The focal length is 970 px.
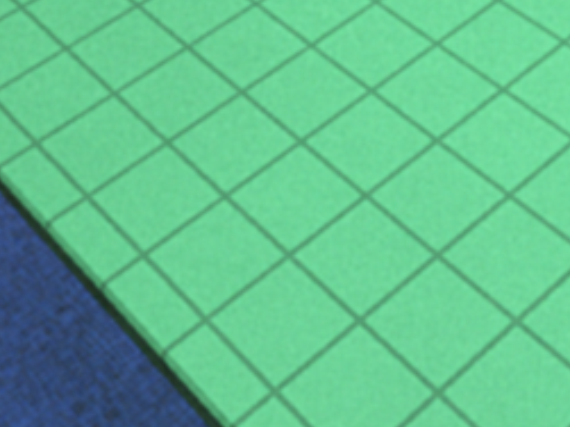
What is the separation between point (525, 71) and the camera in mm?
344

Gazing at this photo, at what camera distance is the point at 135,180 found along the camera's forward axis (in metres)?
0.337

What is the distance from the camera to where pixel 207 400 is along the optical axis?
285mm

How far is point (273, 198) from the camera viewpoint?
1.066 ft

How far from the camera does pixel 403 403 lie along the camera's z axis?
276 mm

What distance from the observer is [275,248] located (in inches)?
12.32

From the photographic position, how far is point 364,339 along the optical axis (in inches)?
11.40
